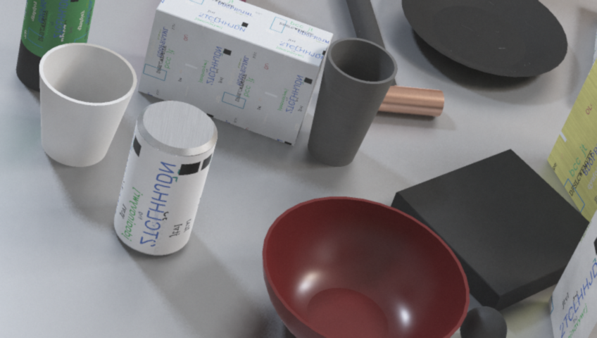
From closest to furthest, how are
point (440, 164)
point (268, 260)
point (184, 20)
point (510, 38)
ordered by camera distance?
point (268, 260) → point (184, 20) → point (440, 164) → point (510, 38)

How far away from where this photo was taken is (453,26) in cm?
159.7

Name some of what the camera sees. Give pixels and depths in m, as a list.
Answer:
- cup [84,81]: 1.304 m
- box [499,226]: 1.333 m

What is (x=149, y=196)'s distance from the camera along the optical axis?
46.62 inches

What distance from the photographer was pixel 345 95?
4.304 feet

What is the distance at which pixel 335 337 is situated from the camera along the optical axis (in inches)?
47.53

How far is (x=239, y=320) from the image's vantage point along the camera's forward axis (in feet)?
3.937

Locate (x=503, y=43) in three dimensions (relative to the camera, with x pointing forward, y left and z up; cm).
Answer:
(159.7, -22.4, 13.7)

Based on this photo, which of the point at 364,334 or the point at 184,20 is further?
the point at 184,20

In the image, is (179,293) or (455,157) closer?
(179,293)

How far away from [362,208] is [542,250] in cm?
18.3

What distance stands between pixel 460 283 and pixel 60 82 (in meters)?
0.394

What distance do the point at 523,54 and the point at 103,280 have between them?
605mm

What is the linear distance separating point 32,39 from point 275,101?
0.228 meters

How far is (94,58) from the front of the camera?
4.238 ft

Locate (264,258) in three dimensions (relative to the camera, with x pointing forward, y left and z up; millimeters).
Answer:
(1171, 27, -71)

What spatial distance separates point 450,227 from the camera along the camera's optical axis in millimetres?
1315

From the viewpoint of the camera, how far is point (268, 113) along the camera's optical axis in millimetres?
1366
